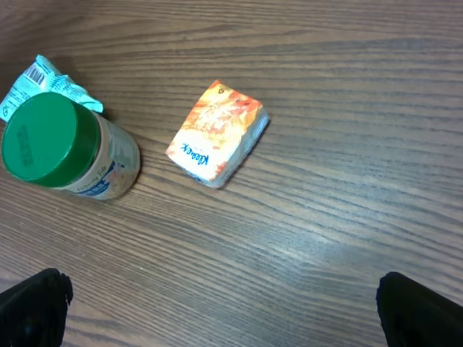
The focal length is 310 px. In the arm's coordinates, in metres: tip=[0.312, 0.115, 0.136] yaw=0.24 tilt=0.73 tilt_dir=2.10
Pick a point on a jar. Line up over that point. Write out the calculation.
Jar: at (70, 153)
Where the gripper would land: (279, 268)
Error right in the picture ≈ -0.127 m
Error up in the picture ≈ 0.073 m
Picture right, in the arm's axes = (cos(yaw), sin(yaw)) = (cos(0.24), sin(0.24)) = (0.971, 0.238)
Picture up, in the arm's axes = (-sin(yaw), cos(yaw)) = (-0.238, 0.971)
Move = error right × picture right + error up × picture up = -0.127 × (0.971, 0.238) + 0.073 × (-0.238, 0.971) = (-0.141, 0.041) m
Target = tip + move = (0.312, 0.115) + (-0.141, 0.041) = (0.171, 0.156) m
Length of the move = √((-0.141)² + 0.041²) = 0.147 m
Lined up before moving (within 0.02 m)? 0.147 ≥ 0.02, so no
